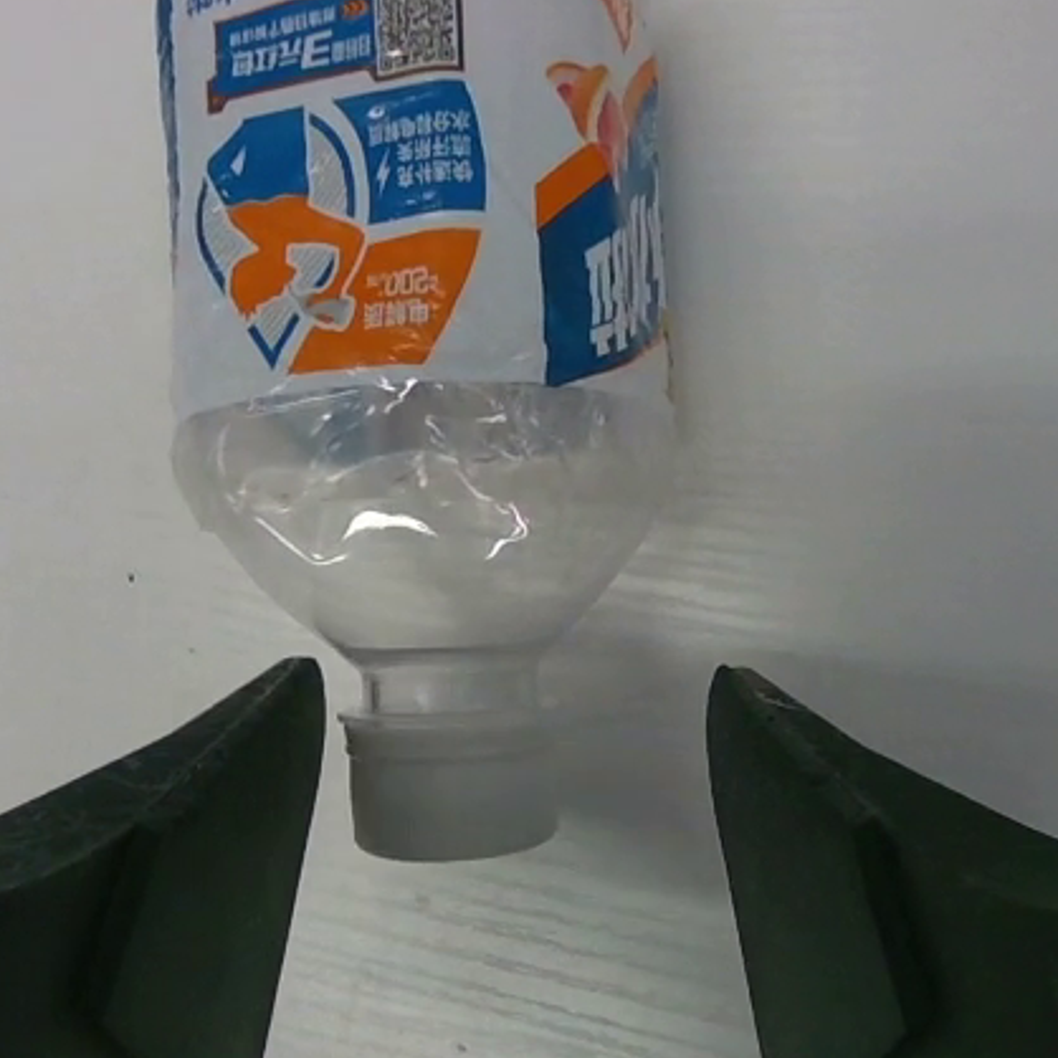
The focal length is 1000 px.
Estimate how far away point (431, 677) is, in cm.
13.4
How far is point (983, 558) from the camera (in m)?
0.157
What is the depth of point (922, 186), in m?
0.160
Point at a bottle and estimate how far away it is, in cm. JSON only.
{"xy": [421, 388], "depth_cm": 11.3}
